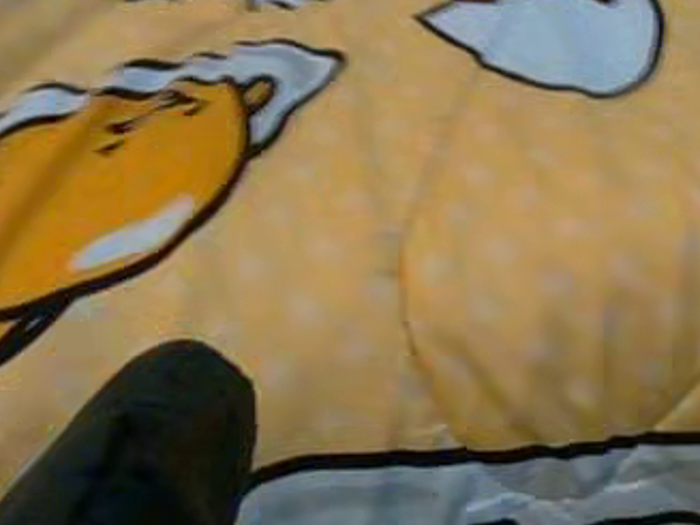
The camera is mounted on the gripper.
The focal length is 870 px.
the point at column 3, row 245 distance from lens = 34 centimeters
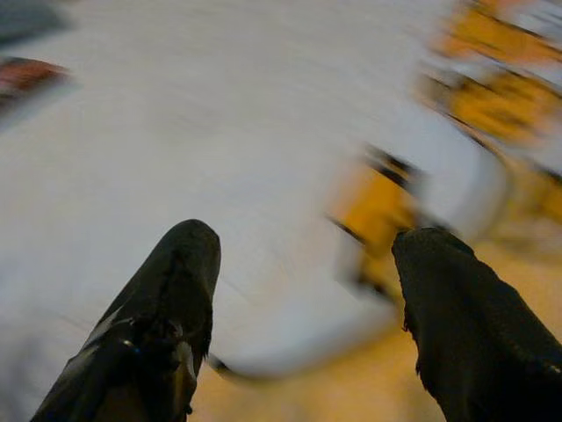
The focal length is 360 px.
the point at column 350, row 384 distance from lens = 20 centimeters
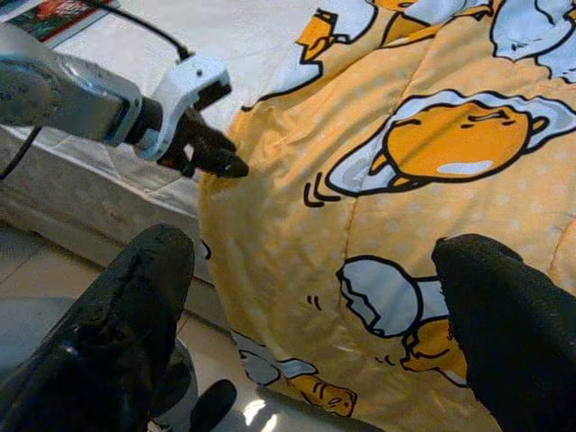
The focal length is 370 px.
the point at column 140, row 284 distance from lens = 7 centimeters
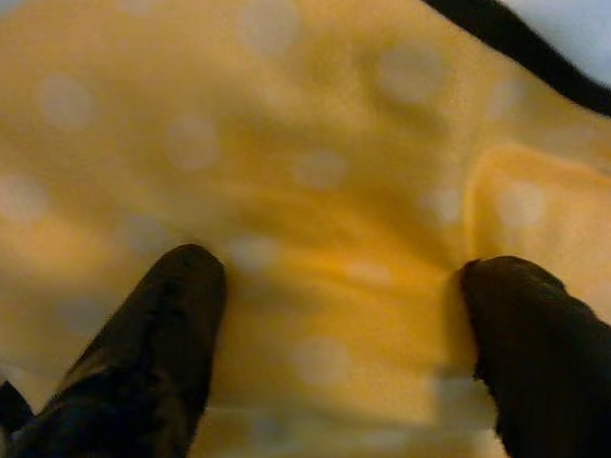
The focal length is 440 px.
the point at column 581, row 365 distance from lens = 6 centimeters
